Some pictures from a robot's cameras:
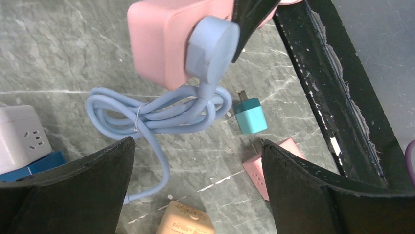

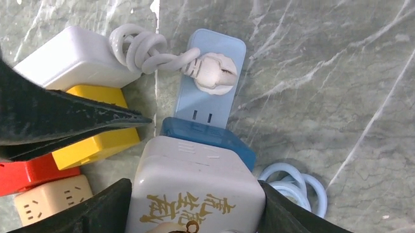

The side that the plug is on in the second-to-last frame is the left.
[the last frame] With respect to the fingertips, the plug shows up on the left side of the frame.
